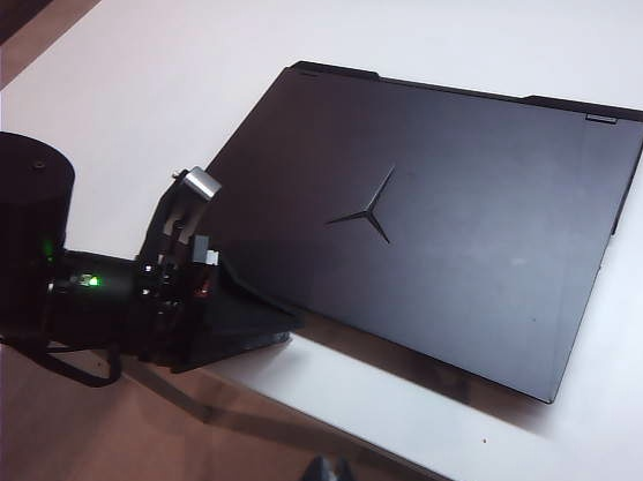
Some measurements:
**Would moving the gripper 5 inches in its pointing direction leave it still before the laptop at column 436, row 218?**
Yes.

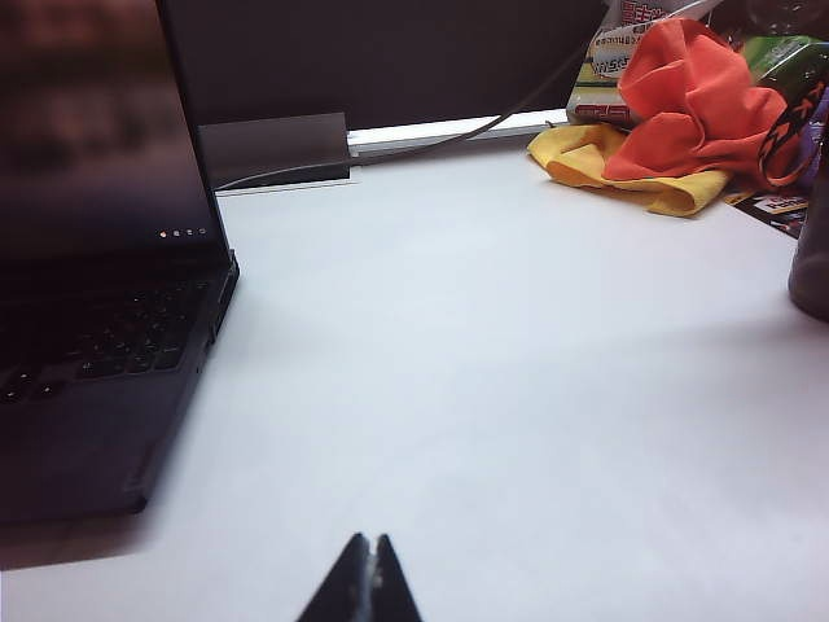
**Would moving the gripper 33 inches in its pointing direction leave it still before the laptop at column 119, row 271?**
No.

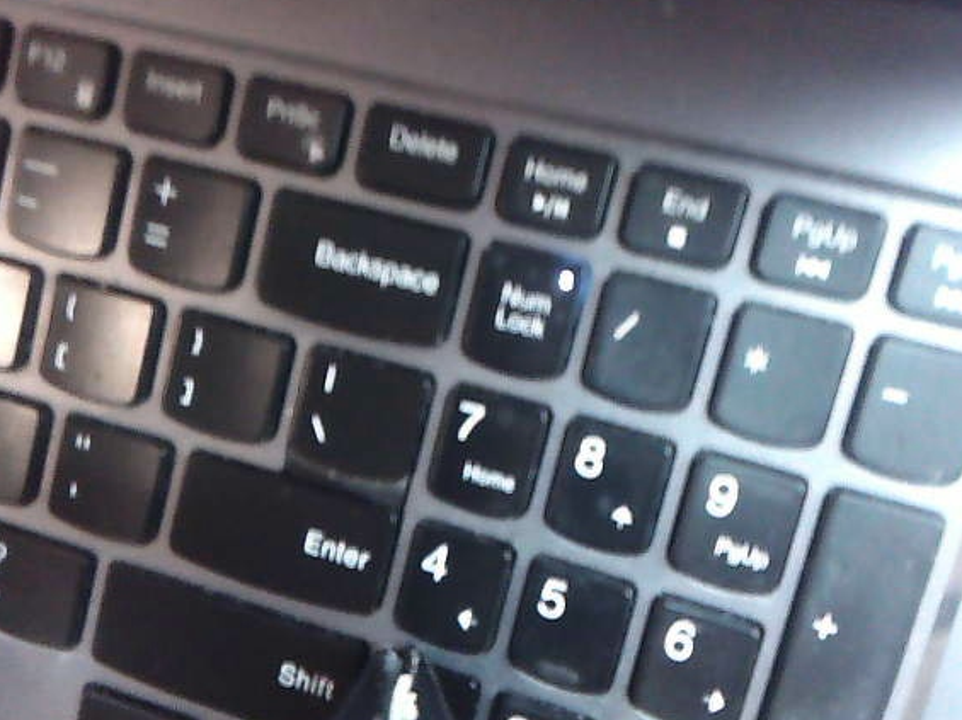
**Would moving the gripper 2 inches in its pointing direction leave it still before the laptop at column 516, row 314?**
No.

